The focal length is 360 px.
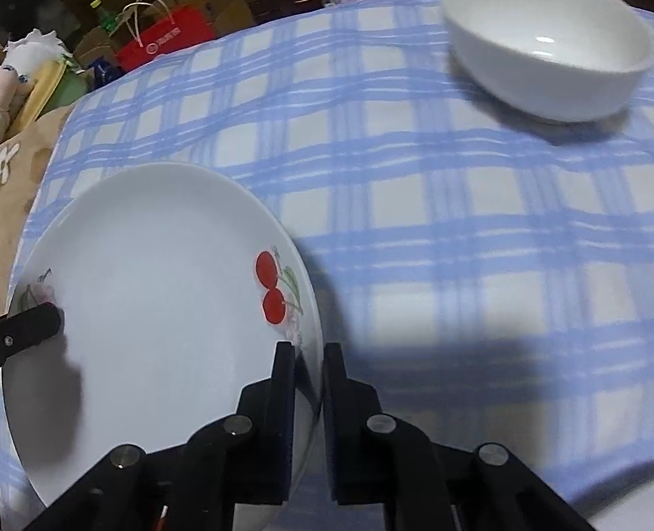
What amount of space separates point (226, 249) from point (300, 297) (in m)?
0.048

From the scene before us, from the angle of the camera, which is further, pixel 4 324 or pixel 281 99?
pixel 281 99

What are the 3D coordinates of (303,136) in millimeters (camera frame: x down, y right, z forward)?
(-78, -14, 211)

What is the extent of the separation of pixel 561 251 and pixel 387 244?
0.085m

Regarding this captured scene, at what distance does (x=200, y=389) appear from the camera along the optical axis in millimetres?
149

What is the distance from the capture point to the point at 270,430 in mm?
78

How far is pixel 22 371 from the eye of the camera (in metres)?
0.145

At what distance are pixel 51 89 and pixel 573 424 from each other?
0.877 metres

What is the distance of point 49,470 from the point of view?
4.92 inches

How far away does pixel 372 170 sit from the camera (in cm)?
18.9

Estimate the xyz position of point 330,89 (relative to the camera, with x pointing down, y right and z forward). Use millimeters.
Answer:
(-114, 4, 217)

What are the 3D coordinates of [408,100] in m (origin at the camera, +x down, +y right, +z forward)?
(-0.099, 0.050, 0.200)

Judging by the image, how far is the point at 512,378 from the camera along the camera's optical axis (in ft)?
0.444

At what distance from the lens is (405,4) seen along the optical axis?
9.29 inches

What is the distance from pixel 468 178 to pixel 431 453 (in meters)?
0.141

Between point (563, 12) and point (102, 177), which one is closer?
point (563, 12)

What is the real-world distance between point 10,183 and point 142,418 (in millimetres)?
397

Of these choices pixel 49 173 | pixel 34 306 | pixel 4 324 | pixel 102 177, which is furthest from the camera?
pixel 49 173

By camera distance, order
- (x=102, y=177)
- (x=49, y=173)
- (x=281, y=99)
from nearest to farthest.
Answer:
(x=281, y=99) < (x=102, y=177) < (x=49, y=173)

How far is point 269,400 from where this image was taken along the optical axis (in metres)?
0.088

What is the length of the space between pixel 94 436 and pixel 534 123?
29.8cm

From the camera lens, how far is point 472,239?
0.160 m

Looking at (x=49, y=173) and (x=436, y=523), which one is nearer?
(x=436, y=523)
